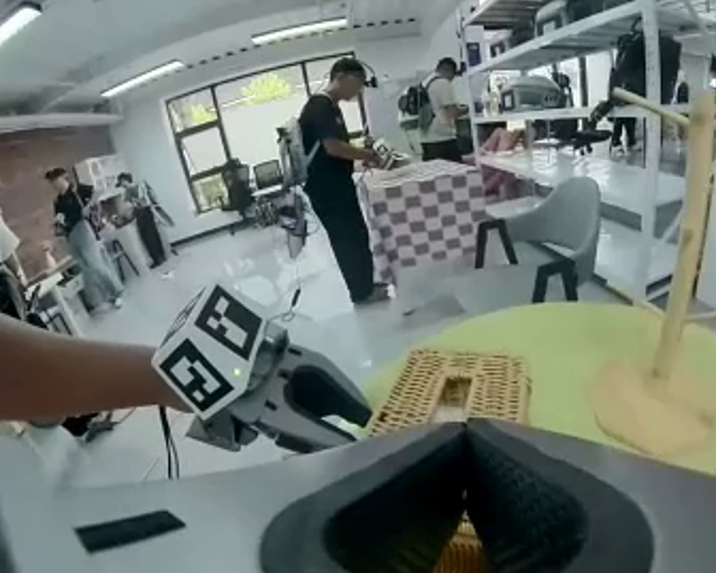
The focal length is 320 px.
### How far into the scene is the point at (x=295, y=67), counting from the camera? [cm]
459.1 cm

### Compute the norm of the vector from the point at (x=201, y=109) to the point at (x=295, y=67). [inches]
65.3 in

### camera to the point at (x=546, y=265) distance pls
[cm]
75.2 cm

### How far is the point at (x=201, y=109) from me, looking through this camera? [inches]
193.4 in

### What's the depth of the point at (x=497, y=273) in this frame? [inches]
46.3 in

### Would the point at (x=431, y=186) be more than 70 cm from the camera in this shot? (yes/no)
yes

